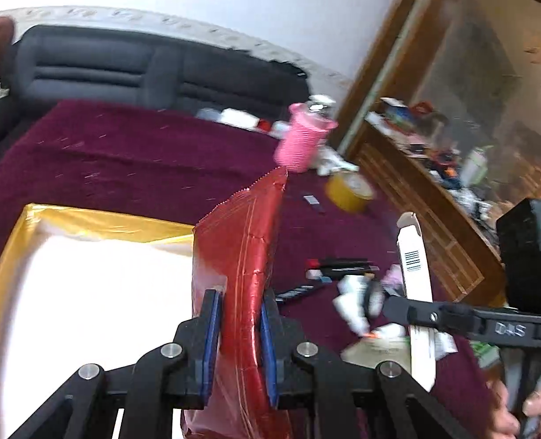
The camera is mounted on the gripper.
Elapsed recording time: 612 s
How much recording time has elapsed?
612 seconds

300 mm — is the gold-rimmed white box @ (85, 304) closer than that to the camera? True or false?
true

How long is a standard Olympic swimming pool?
A standard Olympic swimming pool is 50 metres long.

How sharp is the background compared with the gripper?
The background is blurrier.

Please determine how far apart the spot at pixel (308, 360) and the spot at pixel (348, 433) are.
~29 mm

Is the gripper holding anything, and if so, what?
The gripper is holding a shiny, crinkled red pouch between its jaws.

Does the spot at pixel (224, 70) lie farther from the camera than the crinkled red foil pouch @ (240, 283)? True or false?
true

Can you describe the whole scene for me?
A black gripper is in front of a table covered with a dark maroon cloth, with a crinkled red pouch between its jaws. An open white box with a gold rim sits on the left, and a pink bottle and various small items are scattered on the cloth. Behind the table there is a black padded seat back, and wooden furniture stands to the right.

